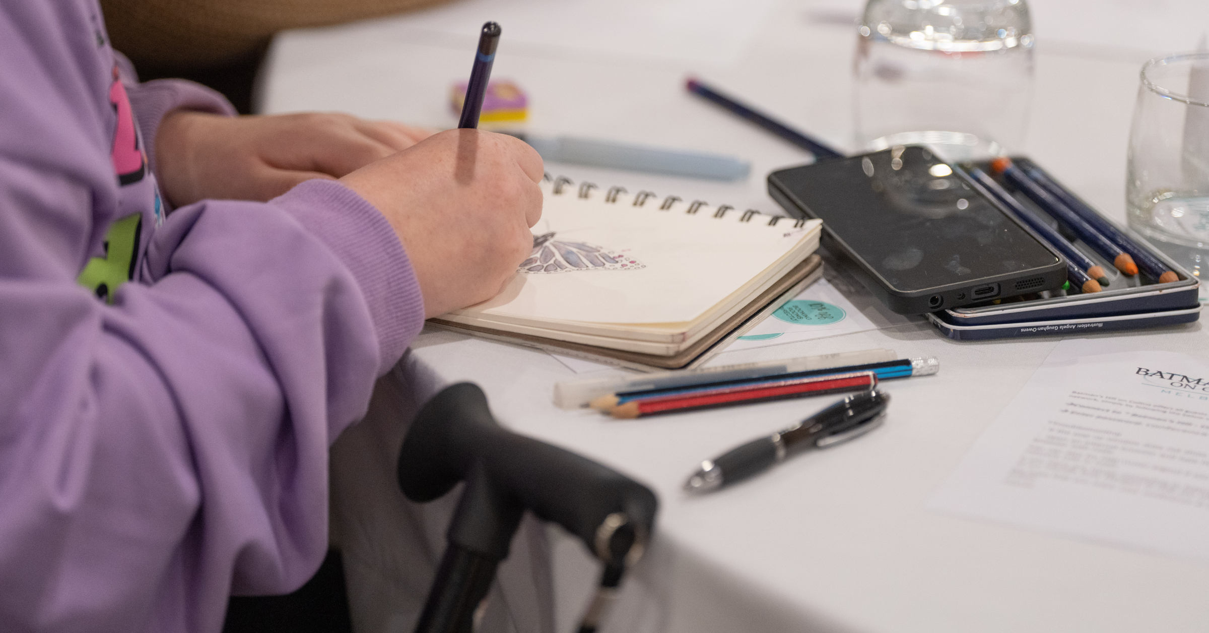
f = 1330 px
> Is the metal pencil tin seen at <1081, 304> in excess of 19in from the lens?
yes
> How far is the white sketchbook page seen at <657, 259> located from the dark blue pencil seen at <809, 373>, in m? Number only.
0.117
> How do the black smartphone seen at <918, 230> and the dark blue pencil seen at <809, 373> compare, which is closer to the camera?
dark blue pencil
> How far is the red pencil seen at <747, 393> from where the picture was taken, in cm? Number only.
59.3
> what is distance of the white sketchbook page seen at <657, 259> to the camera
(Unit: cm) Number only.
68.6
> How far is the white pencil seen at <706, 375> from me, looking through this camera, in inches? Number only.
23.5
